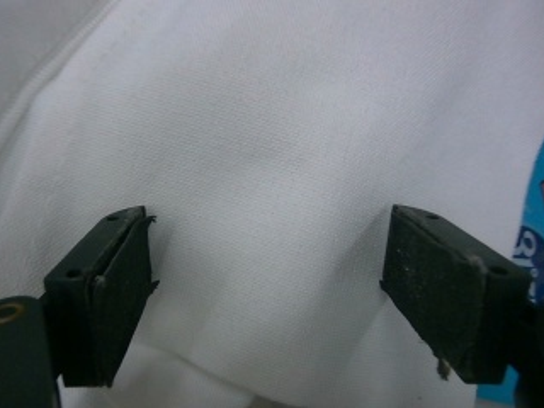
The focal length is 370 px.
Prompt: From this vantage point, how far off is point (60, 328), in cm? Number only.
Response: 6.7

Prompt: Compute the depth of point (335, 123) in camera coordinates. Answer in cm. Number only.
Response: 12.6

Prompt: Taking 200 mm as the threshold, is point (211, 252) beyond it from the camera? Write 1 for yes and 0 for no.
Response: 0

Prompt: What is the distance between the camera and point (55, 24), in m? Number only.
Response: 0.141

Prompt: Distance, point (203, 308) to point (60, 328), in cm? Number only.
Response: 5.8

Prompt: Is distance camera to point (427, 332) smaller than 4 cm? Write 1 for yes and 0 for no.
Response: 0

